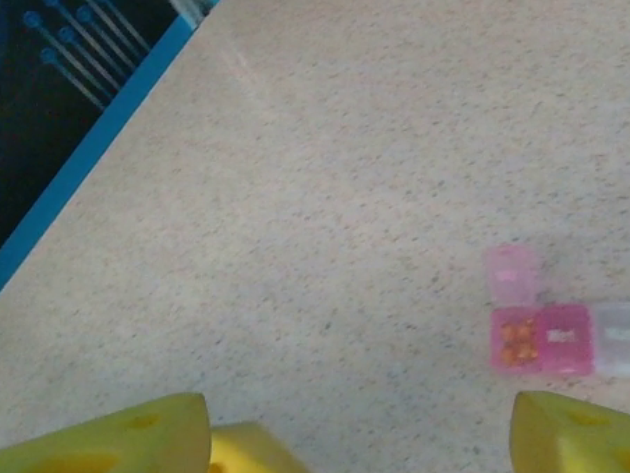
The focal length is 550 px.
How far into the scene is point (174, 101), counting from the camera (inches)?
About 26.2 in from the camera.
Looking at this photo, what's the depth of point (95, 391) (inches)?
Estimated at 18.6 in.
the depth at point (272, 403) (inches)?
About 15.4 in.
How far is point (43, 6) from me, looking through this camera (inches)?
Roughly 26.0 in.
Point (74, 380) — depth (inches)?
Depth: 19.3 in.
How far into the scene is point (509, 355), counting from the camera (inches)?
12.5 in.
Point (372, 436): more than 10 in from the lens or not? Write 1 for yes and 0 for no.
1
